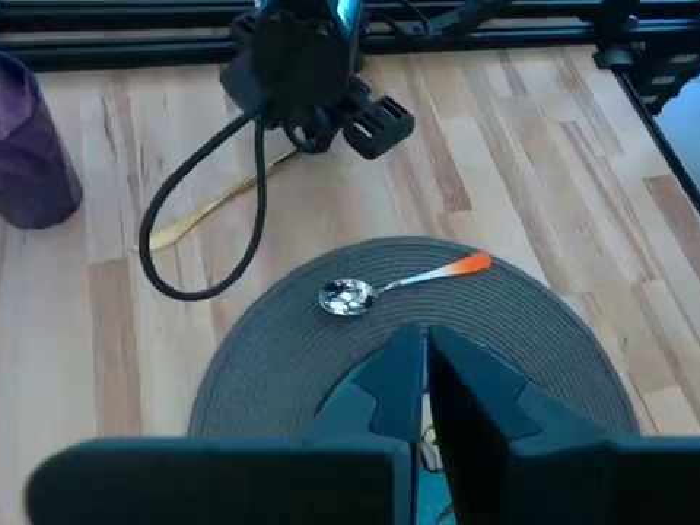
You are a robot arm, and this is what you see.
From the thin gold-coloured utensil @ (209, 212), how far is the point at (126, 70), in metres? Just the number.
0.189
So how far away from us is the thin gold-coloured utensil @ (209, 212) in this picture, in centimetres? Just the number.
43.4
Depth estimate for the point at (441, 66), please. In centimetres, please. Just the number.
55.7
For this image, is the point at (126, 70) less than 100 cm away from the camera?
yes
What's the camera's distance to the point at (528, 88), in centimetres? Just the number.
56.1
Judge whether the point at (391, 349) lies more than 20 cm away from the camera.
no
